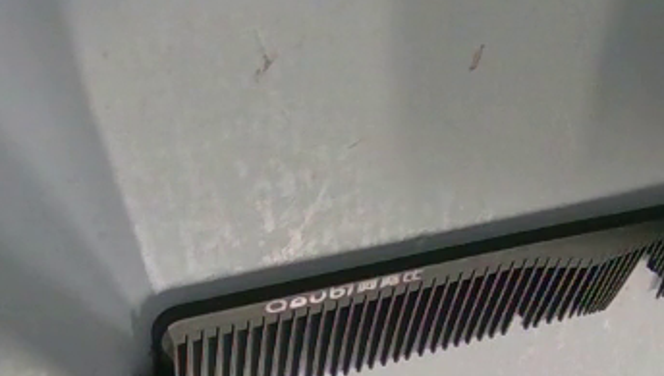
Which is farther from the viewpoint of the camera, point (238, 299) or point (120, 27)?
point (238, 299)

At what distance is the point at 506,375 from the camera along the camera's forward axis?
7.54 inches

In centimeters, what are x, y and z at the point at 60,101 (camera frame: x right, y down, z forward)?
(-3.6, -1.2, 10.9)

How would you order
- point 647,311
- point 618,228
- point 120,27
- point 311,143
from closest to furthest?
1. point 120,27
2. point 311,143
3. point 618,228
4. point 647,311

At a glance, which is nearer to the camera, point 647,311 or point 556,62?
point 556,62

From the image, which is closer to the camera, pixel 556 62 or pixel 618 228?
pixel 556 62

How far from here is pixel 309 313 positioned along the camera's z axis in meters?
0.150

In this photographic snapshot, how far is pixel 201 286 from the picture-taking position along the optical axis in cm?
13.8

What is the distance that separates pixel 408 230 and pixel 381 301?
0.015 metres

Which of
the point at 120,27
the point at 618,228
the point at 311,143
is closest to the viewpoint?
the point at 120,27

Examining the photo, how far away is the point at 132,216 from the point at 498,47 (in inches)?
2.46

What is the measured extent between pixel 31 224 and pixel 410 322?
0.260 ft

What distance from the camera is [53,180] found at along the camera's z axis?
0.373ft

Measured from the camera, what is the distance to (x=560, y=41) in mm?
145

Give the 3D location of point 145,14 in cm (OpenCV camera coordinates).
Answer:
(-2.4, -2.2, 10.8)

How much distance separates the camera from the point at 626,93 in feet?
0.522

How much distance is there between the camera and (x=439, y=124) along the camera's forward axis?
142 mm

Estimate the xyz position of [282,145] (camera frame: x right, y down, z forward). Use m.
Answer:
(-0.008, -0.006, 0.130)

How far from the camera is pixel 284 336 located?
152 millimetres

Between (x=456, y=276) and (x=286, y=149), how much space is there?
1.97 inches

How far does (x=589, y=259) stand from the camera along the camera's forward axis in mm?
179

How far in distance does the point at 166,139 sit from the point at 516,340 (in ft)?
0.323
